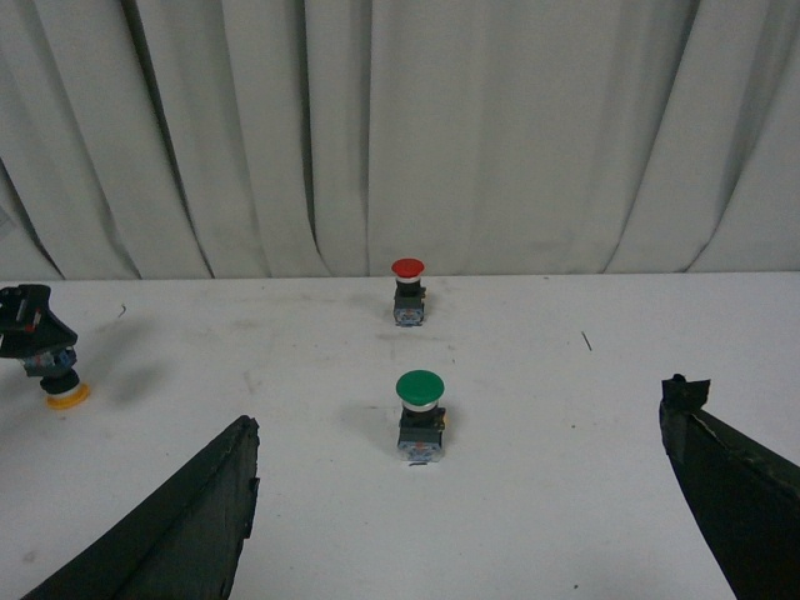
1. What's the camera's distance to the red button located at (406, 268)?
Estimated at 23 inches.
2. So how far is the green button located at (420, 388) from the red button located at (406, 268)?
I'd say 8 inches.
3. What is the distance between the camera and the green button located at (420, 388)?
Somewhere near 16 inches.
